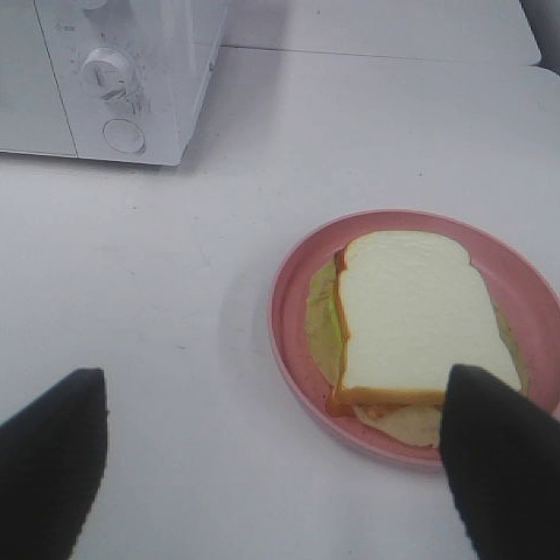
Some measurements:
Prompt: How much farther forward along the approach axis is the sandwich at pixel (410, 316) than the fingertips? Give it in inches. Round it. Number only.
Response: 9

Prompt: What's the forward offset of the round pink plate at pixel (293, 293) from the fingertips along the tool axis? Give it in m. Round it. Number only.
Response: 0.29

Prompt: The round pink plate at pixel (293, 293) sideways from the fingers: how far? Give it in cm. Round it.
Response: right 2

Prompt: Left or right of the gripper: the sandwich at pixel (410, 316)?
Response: right

